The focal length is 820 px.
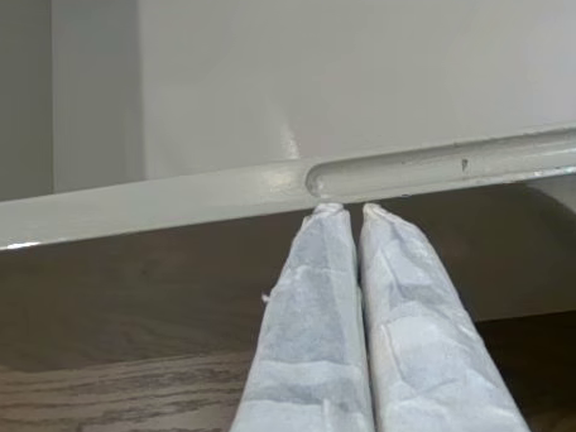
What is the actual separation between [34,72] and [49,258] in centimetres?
28.9

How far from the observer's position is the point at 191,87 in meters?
0.548

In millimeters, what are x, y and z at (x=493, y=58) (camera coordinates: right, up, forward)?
(126, 96, 518)

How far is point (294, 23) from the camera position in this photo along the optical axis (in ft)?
1.804

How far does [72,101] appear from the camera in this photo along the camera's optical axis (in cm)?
56.1

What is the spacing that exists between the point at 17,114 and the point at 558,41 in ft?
1.101

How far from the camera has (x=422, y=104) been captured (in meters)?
0.517

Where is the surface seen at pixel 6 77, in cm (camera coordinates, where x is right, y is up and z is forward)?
(-17.1, 8.3, 50.5)

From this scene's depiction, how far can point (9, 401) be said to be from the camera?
92.2cm

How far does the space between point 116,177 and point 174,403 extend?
0.421 metres

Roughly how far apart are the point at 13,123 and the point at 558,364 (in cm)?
55.7

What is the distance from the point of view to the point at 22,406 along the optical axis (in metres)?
0.917

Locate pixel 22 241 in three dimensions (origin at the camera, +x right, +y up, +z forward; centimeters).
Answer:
(-8.9, -0.9, 27.4)

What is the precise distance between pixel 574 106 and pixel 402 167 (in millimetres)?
279

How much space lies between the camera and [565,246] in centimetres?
32.3

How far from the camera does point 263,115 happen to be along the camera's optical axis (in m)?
0.533

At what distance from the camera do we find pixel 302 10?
1.811 feet
